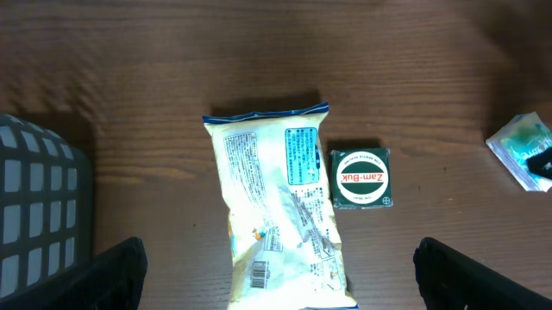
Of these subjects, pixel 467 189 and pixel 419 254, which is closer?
pixel 419 254

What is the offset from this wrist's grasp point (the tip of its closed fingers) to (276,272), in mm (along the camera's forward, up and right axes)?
(176, -80, -1)

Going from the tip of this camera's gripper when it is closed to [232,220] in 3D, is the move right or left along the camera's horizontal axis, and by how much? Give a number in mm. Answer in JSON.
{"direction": "left", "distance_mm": 46}

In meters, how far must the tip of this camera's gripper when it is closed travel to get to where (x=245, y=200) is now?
0.190

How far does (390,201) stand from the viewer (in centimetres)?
29.5

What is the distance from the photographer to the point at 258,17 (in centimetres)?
34.3

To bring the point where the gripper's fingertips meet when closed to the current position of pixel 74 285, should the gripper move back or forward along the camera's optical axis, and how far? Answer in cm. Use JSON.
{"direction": "back", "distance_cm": 3.1}

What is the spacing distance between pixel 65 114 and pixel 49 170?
12.4cm

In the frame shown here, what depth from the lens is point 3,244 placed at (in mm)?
191

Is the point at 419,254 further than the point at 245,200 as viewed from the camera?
No

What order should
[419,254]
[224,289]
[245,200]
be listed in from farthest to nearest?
[224,289], [245,200], [419,254]

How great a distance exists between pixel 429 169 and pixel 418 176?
15mm

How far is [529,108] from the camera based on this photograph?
0.330m

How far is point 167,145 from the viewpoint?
326mm

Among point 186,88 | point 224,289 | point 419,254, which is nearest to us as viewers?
point 419,254

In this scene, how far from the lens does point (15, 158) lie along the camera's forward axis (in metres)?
0.204

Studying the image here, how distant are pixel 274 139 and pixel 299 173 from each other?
0.043 meters

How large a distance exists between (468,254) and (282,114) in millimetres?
261

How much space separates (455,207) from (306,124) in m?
0.198

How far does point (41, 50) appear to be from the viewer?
33.9 centimetres

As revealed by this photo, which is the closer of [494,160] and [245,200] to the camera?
[245,200]

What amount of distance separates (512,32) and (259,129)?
0.336 metres

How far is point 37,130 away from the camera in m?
0.251

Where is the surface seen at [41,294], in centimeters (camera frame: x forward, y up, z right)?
(5.9, -3.0, -5.0)

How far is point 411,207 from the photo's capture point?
0.318 meters

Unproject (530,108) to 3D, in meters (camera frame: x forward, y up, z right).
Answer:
(0.330, 0.056, 0.300)

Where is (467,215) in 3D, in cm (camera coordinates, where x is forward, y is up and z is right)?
(31.6, -6.9, 21.6)
